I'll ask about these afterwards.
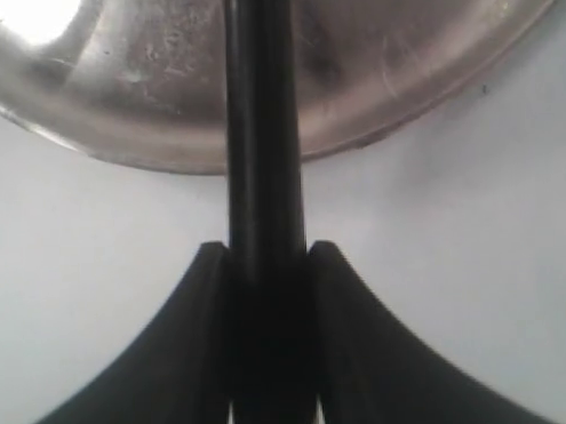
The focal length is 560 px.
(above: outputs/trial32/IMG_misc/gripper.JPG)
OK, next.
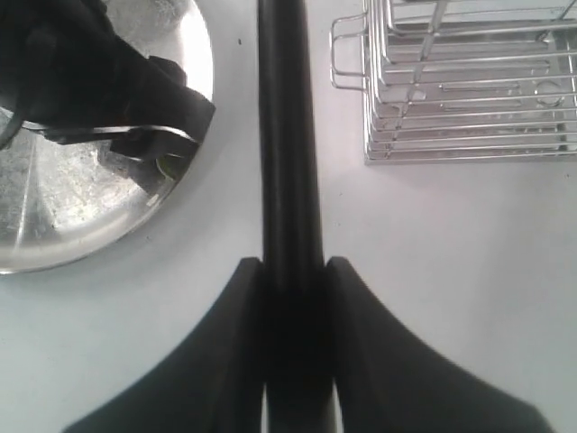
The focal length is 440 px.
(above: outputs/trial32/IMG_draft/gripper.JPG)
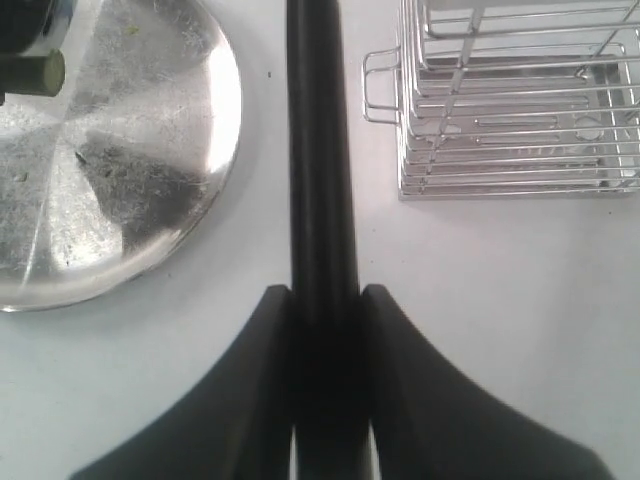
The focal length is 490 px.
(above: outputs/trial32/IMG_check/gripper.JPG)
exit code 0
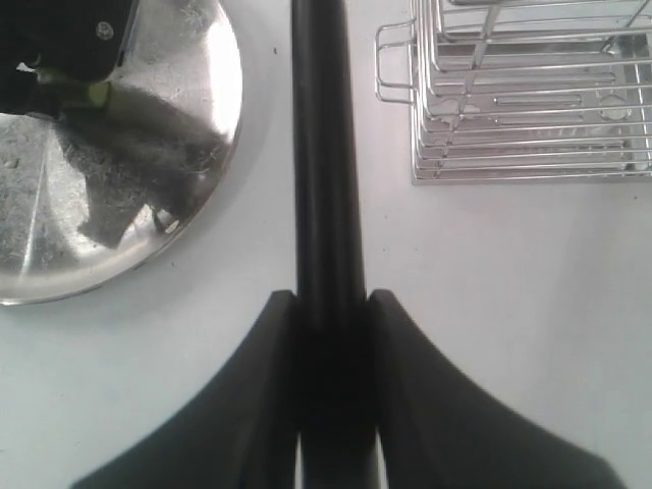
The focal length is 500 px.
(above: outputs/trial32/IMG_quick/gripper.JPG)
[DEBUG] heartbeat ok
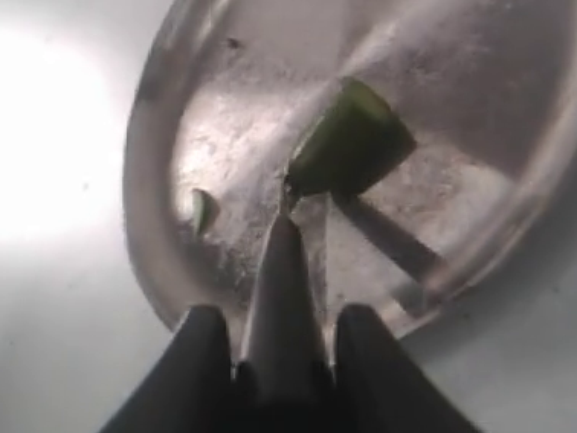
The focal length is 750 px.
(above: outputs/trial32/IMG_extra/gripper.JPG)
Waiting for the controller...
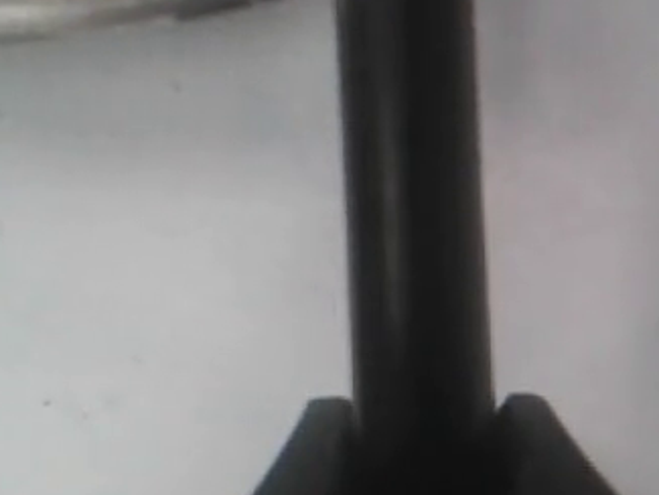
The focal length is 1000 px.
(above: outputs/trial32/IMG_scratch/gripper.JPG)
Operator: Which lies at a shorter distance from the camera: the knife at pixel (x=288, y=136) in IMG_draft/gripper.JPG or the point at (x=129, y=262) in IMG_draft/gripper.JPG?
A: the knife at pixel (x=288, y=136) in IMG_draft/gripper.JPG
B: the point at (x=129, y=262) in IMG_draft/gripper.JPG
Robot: A
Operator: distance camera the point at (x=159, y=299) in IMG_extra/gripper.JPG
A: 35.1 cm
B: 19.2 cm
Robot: A
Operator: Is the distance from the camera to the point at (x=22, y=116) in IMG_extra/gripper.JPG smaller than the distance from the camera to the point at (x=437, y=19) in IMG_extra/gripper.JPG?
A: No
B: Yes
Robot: A
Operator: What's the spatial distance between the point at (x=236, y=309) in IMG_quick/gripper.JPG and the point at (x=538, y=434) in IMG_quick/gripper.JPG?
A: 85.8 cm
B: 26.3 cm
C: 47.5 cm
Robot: B
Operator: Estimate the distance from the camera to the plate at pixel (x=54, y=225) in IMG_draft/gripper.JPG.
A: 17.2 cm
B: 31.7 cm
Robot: B
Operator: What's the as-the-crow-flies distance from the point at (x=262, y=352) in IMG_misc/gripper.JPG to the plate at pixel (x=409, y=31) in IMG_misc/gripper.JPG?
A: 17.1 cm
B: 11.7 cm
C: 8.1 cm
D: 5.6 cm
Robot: B
